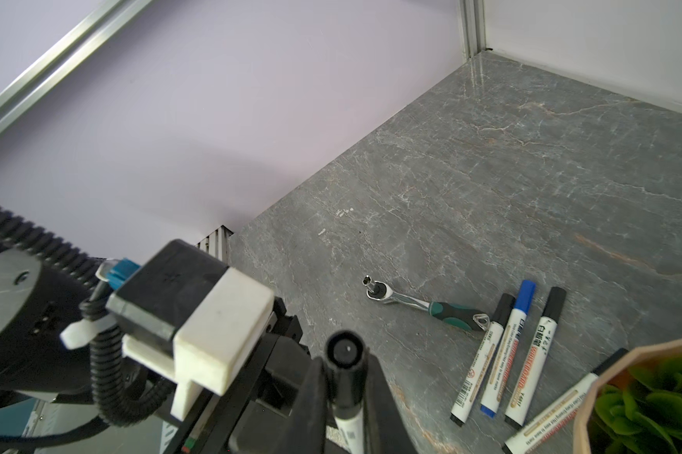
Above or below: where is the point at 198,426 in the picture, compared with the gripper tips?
Below.
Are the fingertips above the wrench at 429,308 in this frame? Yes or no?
No.
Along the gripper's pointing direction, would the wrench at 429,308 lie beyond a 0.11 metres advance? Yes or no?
Yes.
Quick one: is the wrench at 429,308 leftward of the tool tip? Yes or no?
No.
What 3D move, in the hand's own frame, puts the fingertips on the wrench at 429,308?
Right by 110 millimetres, then down by 145 millimetres, then forward by 180 millimetres.
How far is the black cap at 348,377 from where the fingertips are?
21 millimetres.
